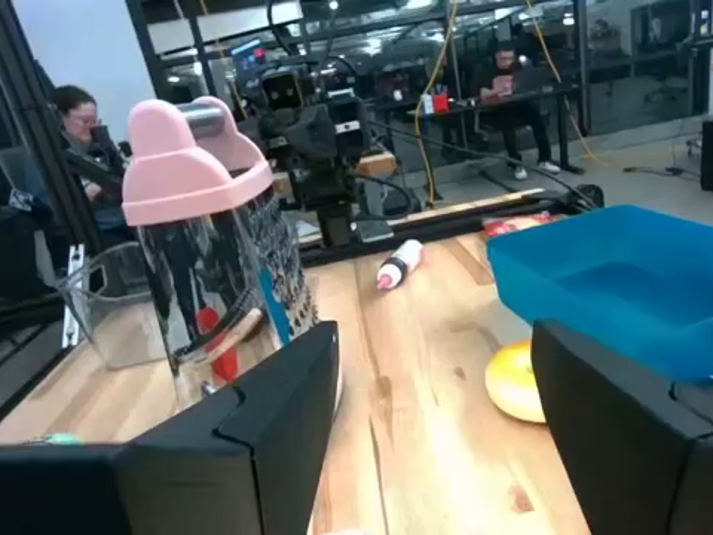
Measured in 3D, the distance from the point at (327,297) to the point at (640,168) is 4.35 m.
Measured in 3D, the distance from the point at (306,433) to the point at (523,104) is 4.77 m.
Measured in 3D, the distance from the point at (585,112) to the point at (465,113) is 1.38 m.
